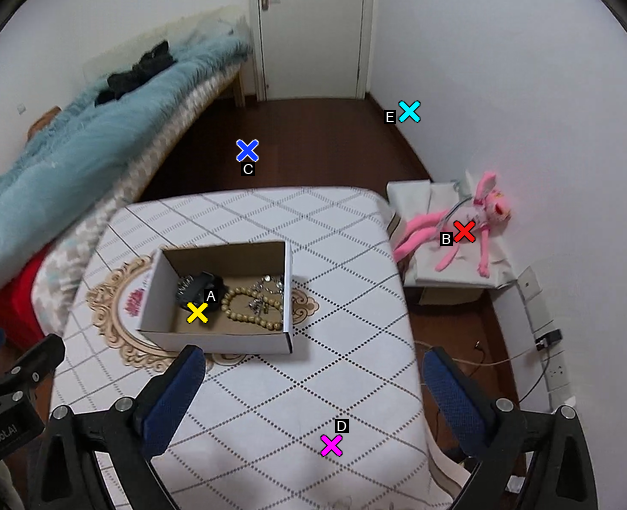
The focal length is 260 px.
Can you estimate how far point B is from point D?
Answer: 70.4 centimeters
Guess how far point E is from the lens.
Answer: 124.3 centimeters
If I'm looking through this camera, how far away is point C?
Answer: 139.4 centimeters
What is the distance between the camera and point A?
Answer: 29.3 centimeters
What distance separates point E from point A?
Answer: 145.4 centimeters
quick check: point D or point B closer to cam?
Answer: point D
